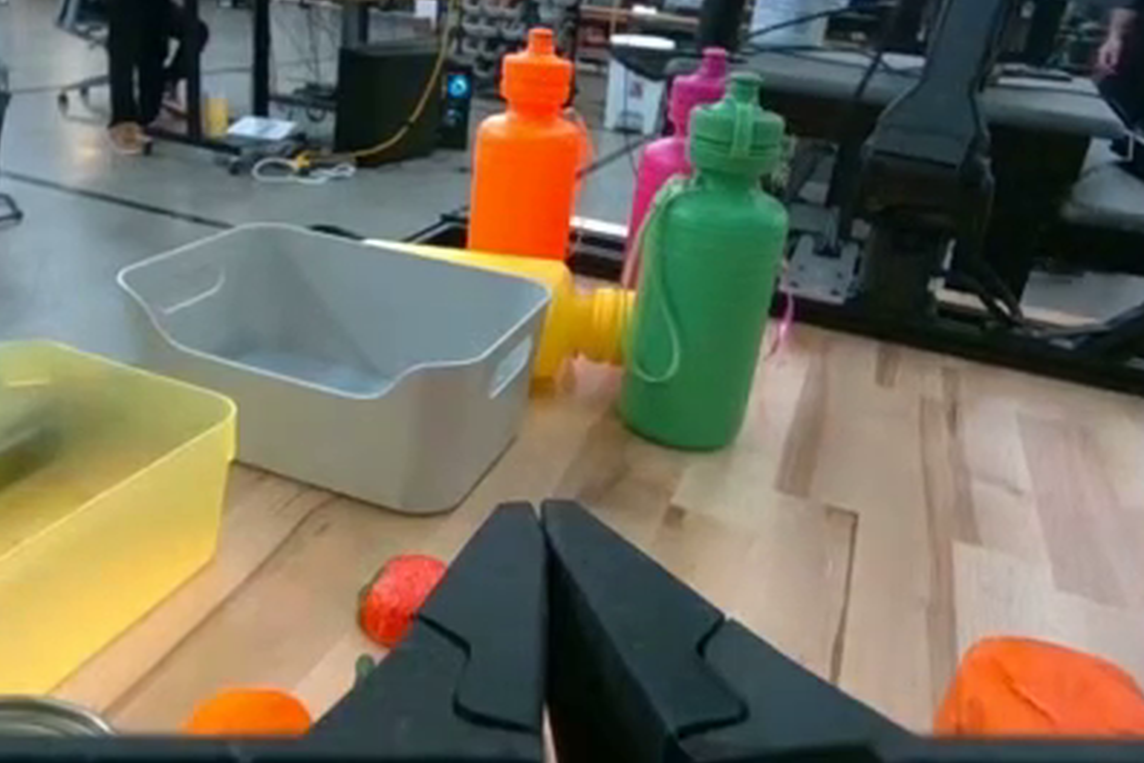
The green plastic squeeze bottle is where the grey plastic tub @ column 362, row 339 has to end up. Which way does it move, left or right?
Right
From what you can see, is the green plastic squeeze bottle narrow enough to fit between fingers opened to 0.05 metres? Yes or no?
No
